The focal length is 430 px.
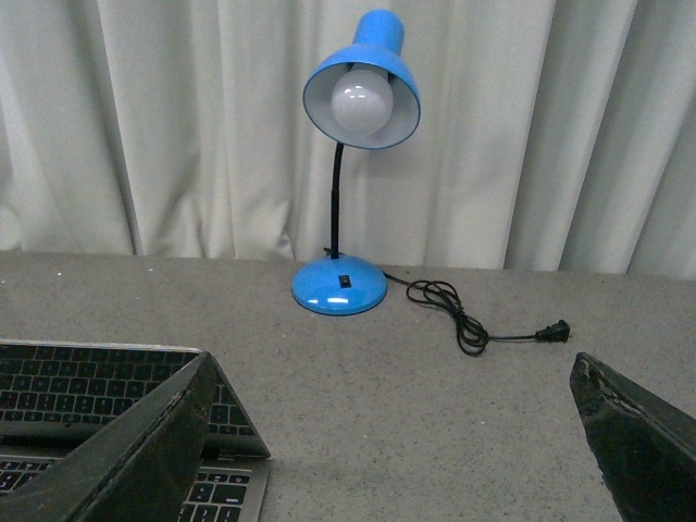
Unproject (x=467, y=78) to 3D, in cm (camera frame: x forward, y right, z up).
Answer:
(57.7, 15.9, 25.2)

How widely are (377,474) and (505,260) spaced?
45.3 cm

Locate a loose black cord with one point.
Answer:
(462, 320)

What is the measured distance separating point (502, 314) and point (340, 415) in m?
0.280

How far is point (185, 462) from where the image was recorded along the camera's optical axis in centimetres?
8.5

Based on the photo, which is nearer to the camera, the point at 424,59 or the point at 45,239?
the point at 424,59

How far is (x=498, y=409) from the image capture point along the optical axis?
1.477ft

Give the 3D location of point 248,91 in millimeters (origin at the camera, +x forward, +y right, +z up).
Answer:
(574, -133, 233)

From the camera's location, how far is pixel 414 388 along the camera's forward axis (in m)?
0.475

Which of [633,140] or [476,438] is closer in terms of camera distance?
[476,438]

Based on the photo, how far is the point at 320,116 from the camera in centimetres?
44.6

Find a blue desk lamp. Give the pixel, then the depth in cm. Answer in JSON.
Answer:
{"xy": [339, 285], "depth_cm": 60.4}

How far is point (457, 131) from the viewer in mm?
613

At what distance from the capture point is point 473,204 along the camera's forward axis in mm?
659

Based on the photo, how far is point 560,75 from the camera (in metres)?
0.572

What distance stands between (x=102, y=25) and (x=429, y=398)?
0.602 metres

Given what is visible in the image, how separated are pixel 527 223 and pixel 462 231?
10.4 cm

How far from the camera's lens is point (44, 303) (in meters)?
0.612
